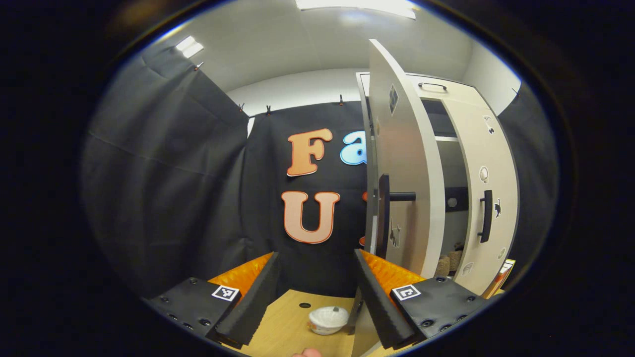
<question>Estimate the distance from the camera to the point at (297, 295).</question>
<answer>800 millimeters.</answer>
<question>Checking: how far is the point at (215, 156) from my camera right now?</question>
<answer>837 millimeters.</answer>
<question>How far are the point at (255, 214) and the point at (214, 237) from each other?</question>
<answer>342 millimeters.</answer>
<question>Find the real distance, not the image one, between the point at (215, 156) and the point at (297, 295).</question>
<answer>1159 millimeters.</answer>
<question>Does the point at (214, 237) fall at a range of less than 2000 millimeters from the camera?</question>
<answer>Yep.</answer>
<question>how far is it the point at (355, 205) to the point at (283, 285)</question>
<answer>896 millimeters.</answer>
